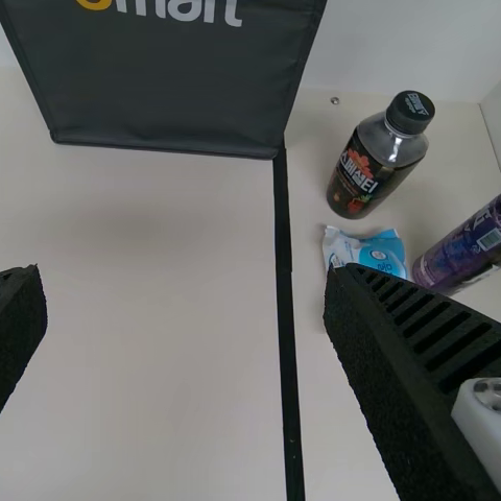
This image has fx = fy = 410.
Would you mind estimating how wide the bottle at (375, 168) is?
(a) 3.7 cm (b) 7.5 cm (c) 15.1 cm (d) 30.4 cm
(b)
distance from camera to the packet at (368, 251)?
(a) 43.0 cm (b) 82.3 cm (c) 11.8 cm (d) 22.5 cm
(a)
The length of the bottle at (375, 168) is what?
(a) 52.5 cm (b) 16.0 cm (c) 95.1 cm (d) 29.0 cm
(b)
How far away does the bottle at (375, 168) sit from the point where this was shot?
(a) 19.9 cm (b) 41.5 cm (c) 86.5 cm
(b)
